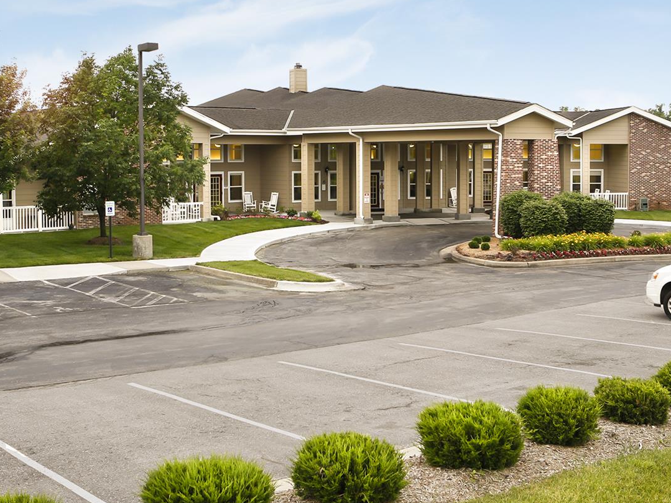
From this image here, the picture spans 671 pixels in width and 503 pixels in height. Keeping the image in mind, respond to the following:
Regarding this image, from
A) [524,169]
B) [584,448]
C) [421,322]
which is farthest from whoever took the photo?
[524,169]

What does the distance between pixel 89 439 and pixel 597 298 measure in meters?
13.7

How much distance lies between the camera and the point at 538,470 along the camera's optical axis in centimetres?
723

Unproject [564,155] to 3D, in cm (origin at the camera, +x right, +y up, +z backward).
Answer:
(1363, 569, -4775)

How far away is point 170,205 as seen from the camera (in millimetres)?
33821

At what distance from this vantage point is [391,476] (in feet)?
21.2

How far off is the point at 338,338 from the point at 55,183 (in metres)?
18.8

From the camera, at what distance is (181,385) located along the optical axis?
1147 centimetres

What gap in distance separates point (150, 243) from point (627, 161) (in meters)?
30.7

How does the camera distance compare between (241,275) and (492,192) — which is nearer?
(241,275)

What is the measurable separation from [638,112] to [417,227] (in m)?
17.5

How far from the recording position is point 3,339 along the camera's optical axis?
15.3 m

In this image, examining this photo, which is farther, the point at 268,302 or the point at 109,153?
the point at 109,153

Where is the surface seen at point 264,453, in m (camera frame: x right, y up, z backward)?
(-0.71, -2.01, -8.36)

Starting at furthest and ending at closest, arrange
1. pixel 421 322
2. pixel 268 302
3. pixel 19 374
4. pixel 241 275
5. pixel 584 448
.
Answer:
pixel 241 275, pixel 268 302, pixel 421 322, pixel 19 374, pixel 584 448

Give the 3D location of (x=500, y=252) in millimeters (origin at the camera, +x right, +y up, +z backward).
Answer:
(5806, -8, -28621)

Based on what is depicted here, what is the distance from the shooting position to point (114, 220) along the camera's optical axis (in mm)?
37891

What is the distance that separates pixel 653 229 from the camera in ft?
126

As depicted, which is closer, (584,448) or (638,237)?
(584,448)

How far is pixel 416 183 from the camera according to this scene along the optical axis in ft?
158

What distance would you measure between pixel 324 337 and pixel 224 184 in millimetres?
31225

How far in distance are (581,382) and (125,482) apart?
6.32m

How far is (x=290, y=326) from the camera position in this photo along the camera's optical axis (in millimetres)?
16502
